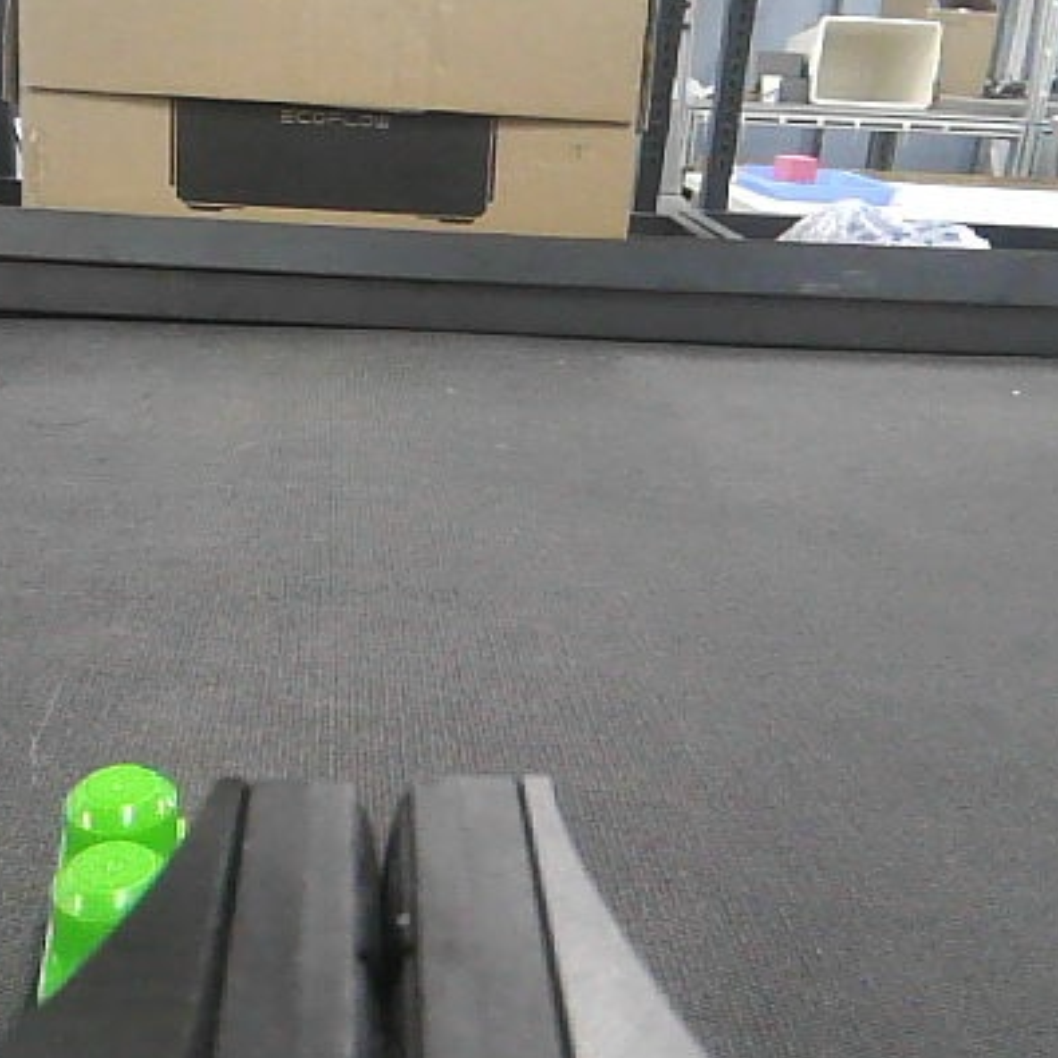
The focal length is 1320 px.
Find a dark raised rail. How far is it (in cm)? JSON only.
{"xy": [550, 295], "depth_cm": 98.8}
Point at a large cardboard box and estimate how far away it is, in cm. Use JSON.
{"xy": [338, 65], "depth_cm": 95.4}
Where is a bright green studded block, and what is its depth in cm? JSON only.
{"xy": [108, 858], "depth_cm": 29.6}
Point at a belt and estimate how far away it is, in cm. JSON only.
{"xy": [657, 579], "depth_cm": 57.2}
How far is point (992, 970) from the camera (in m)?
0.341
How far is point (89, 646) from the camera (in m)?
0.491
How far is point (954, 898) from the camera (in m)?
0.369
